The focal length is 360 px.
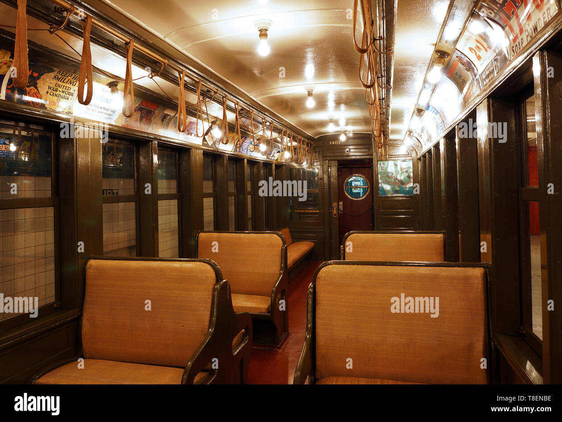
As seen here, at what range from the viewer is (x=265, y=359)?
3970 millimetres

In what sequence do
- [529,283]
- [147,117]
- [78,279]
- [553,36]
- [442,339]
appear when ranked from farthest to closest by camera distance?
1. [147,117]
2. [78,279]
3. [529,283]
4. [442,339]
5. [553,36]

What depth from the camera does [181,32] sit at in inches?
125

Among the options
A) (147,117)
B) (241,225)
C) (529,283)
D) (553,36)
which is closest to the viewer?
(553,36)

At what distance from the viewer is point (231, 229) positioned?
22.1 feet

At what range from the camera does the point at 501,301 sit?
8.18 ft

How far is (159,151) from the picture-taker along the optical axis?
4670 mm

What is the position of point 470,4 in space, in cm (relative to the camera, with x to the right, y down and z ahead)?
(120, -130, 228)

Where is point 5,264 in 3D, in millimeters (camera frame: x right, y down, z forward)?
(-2019, 392, 2675)

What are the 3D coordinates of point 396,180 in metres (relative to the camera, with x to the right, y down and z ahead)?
(2.88, -0.76, 9.04)

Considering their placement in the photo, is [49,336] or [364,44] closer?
[364,44]

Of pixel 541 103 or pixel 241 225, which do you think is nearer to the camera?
pixel 541 103

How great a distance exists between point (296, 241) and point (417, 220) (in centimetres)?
305

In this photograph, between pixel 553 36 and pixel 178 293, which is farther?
pixel 178 293

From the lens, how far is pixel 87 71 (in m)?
2.09

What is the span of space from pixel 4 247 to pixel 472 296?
3.16m

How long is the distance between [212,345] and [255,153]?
5.52 meters

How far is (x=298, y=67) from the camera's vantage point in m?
4.20

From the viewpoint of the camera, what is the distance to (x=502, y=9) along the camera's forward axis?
2038 millimetres

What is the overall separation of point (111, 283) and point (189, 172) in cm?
247

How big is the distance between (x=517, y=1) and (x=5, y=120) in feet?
11.0

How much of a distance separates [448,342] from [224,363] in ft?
5.00

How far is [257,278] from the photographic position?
4.42m
